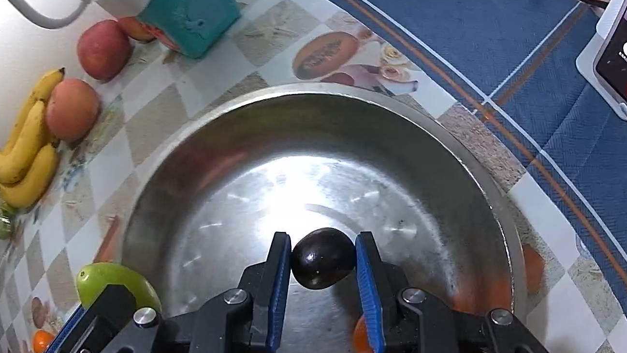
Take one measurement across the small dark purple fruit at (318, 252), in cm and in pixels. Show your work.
Actual size ≈ 2.4 cm
Opposite edges: (306, 234), (338, 282)
Size in pixels = √((338 - 306)² + (282 - 234)²) = 58 px
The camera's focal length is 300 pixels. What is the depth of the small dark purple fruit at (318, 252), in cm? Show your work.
Depth = focal length · actual size / size in pixels = 300 · 2.4 / 58 = 12.4 cm
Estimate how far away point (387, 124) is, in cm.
14.9
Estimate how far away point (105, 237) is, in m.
0.205
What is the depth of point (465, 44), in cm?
18.4
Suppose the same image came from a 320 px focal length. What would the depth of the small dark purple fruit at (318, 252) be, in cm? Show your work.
Depth = focal length · actual size / size in pixels = 320 · 2.4 / 58 = 13.2 cm
